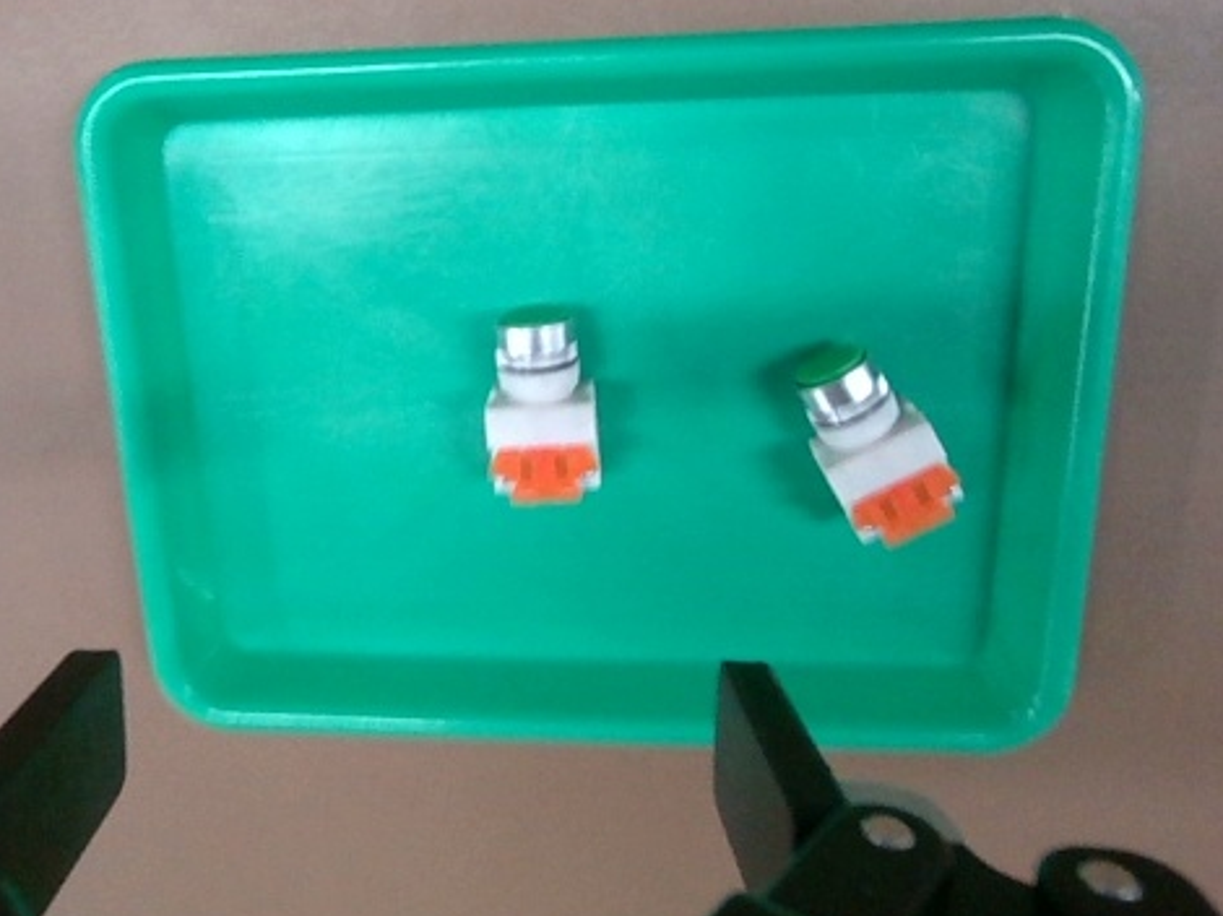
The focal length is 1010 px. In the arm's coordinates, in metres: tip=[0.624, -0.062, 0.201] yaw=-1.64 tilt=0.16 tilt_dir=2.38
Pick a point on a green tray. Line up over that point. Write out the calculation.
Green tray: pixel (316, 225)
Spot straight below the gripper: (508, 412)
Error right in the image: about -0.069 m
Error up in the image: about 0.060 m
Image right, in the arm's axes = (cos(yaw), sin(yaw)) = (cos(-1.64), sin(-1.64)) = (-0.069, -0.998)
Image up, in the arm's axes = (-sin(yaw), cos(yaw)) = (0.998, -0.069)
Move = error right * image right + error up * image up = -0.069 * (-0.069, -0.998) + 0.060 * (0.998, -0.069) = (0.065, 0.065) m
Target = tip + move = (0.624, -0.062) + (0.065, 0.065) = (0.689, 0.003) m
Distance to move = sqrt(0.065^2 + 0.065^2) = 0.092 m
Already lined up (within 0.02 m)? 0.092 >= 0.02, so no
